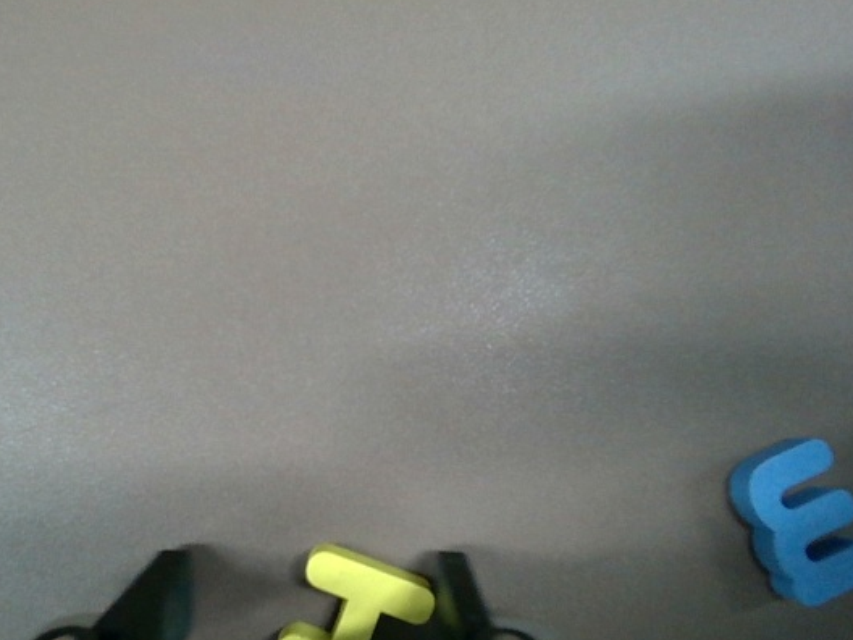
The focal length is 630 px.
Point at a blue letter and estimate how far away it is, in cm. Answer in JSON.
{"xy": [800, 522], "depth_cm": 15.2}
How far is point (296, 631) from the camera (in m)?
0.149
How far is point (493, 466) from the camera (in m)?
0.158
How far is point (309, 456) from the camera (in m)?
0.157
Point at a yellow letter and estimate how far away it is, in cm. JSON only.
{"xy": [356, 626], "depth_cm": 14.7}
